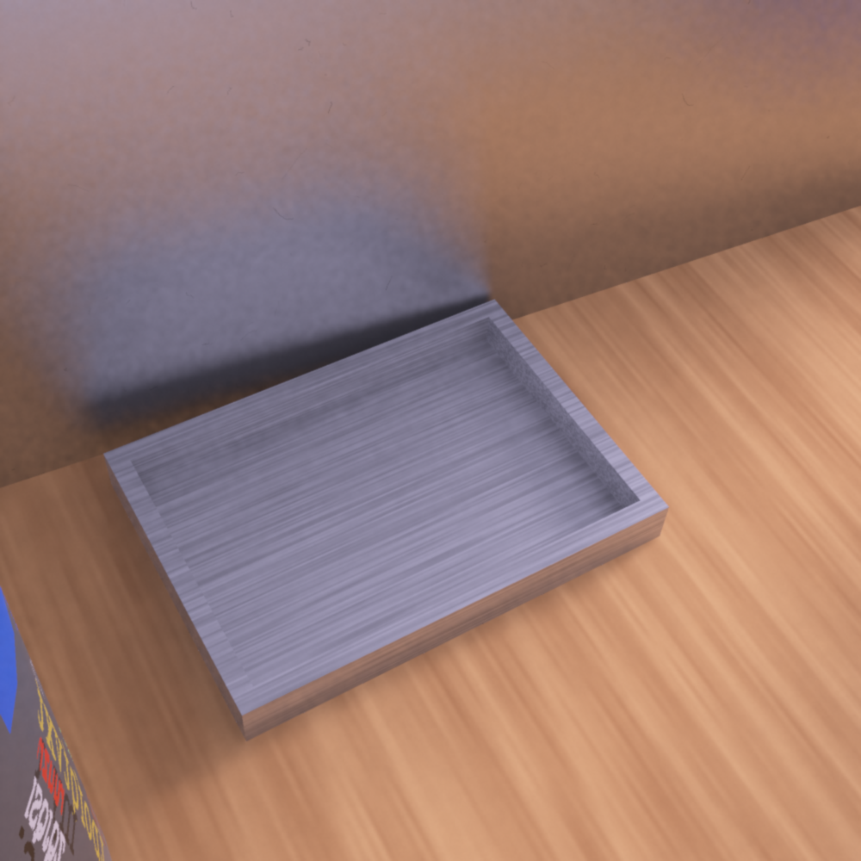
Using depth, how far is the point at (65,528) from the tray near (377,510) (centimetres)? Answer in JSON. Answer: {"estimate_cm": 6.8}
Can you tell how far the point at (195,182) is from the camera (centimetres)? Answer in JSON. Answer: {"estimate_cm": 24.5}
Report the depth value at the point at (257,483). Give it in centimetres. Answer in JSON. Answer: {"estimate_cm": 28.3}
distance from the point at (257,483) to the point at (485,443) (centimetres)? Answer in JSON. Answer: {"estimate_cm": 5.3}
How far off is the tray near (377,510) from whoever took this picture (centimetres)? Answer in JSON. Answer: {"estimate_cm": 28.0}
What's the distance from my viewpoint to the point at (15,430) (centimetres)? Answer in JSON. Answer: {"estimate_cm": 27.2}
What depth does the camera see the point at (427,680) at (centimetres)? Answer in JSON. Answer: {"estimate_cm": 25.8}
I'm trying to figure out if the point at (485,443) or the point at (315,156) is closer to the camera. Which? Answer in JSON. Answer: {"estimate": "point at (315,156)"}
